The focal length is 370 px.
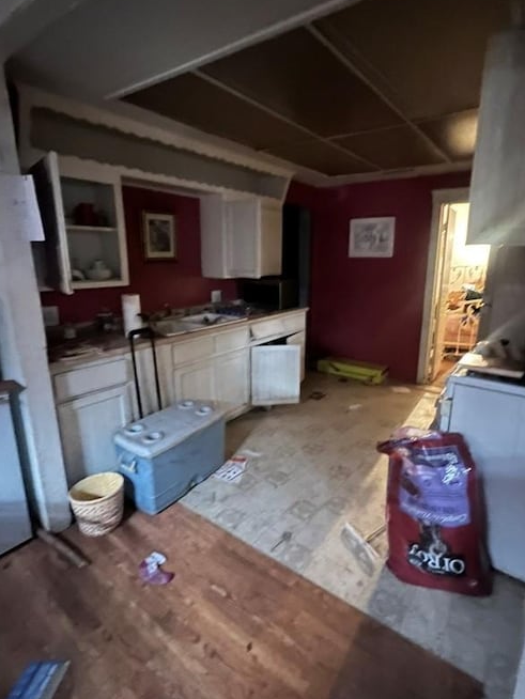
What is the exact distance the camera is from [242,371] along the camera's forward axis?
3.14 meters

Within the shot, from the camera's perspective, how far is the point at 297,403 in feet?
11.4

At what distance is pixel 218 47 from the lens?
4.54 feet

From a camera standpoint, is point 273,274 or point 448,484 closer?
point 448,484

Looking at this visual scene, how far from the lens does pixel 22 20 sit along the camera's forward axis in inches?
48.1

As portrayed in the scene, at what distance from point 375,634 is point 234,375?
1.97 meters

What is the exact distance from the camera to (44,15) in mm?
1186

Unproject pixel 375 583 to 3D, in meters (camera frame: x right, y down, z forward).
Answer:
(0.50, 1.01, 1.63)

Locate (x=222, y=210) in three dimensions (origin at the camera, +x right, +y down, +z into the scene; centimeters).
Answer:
(-32, -117, 312)

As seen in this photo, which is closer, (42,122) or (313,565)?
(313,565)

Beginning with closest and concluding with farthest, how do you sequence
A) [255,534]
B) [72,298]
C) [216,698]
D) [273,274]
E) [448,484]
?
[216,698]
[448,484]
[255,534]
[72,298]
[273,274]

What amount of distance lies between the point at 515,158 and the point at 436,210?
2.37 m

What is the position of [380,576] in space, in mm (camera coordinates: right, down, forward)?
(526, 999, 1656)

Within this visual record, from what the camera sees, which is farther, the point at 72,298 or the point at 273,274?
the point at 273,274

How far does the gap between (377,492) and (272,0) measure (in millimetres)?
2289

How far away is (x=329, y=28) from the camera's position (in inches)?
49.6

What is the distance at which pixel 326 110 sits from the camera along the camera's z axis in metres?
1.98

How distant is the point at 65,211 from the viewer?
7.67ft

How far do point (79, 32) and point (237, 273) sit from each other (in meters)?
2.03

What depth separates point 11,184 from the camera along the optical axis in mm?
1548

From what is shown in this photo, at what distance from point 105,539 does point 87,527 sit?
0.11 m

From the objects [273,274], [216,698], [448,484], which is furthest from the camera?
[273,274]

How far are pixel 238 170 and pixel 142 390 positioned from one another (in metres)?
2.13
